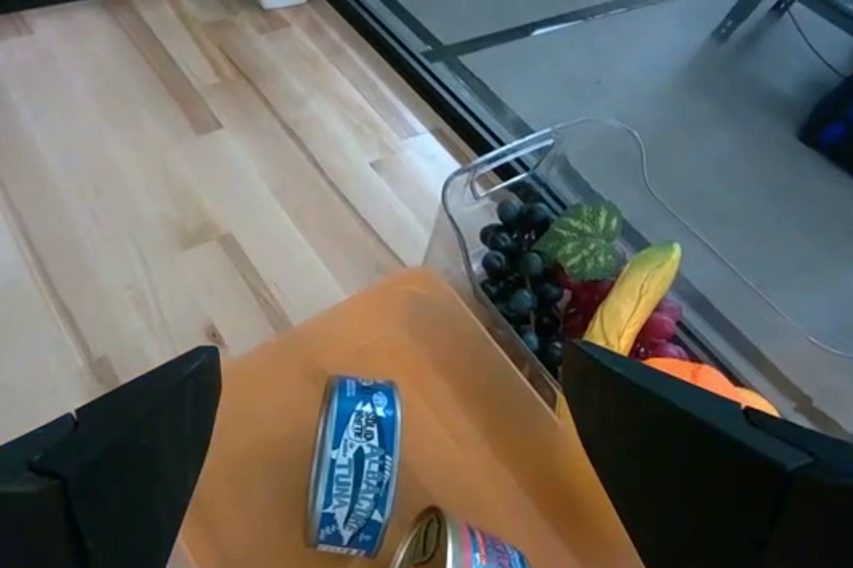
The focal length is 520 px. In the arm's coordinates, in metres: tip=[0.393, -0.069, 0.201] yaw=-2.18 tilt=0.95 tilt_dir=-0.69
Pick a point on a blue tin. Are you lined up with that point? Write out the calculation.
Blue tin: at (356, 464)
Going straight down, the gripper lands at: (342, 499)
Offset right in the image ≈ 0.005 m
Offset up in the image ≈ 0.013 m
Image right, in the arm's axes = (cos(yaw), sin(yaw)) = (cos(-2.18), sin(-2.18)) = (-0.572, -0.820)
Image up, in the arm's axes = (-sin(yaw), cos(yaw)) = (0.820, -0.572)
Move = offset right · image right + offset up · image up = 0.005 · (-0.572, -0.820) + 0.013 · (0.820, -0.572) = (0.008, -0.012) m
New position = tip + move = (0.393, -0.069) + (0.008, -0.012) = (0.401, -0.081) m
Length of the move = √(0.008² + (-0.012)²) = 0.014 m
Lined up (within 0.02 m)? 0.014 < 0.02, so yes
